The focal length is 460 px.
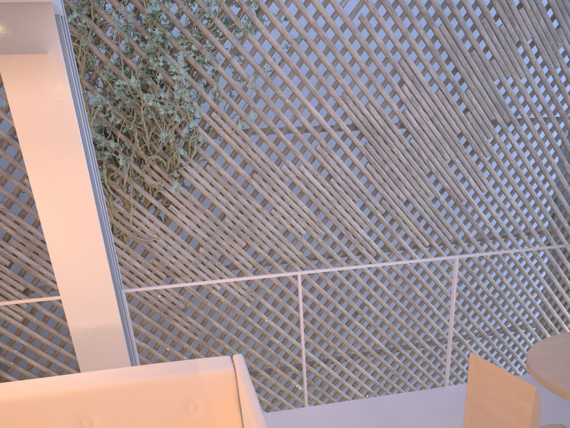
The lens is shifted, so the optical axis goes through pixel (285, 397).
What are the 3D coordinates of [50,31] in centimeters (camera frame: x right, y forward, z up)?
(-55, 108, 86)

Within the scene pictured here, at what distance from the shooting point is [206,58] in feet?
8.09

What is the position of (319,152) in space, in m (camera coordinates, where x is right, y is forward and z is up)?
(0.22, 2.86, 1.53)

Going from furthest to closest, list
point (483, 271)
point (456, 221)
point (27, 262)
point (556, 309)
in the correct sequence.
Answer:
point (556, 309) > point (483, 271) > point (456, 221) > point (27, 262)

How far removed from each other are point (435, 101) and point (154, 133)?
1.80 meters

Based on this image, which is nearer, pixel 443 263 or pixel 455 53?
pixel 455 53

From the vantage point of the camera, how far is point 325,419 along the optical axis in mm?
1594

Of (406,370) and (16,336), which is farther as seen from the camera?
(406,370)

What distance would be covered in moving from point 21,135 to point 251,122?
1.74m

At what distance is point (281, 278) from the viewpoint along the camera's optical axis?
3139 mm

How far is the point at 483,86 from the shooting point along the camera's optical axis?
3.02 meters

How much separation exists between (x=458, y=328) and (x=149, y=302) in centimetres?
344

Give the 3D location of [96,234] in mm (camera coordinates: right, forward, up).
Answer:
(-519, 1263, 452)

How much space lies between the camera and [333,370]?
3.53m

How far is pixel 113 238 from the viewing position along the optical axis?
269 centimetres

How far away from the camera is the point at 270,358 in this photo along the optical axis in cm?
334

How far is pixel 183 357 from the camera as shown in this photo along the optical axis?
3081 mm

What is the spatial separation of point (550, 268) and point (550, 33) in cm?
161

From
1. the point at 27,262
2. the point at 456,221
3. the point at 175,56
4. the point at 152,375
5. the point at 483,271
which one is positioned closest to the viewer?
the point at 152,375

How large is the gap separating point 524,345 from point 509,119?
1782 mm

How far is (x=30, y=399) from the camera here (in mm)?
1036

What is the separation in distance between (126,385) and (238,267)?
2.07 m

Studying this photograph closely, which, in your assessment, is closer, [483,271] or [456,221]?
[456,221]
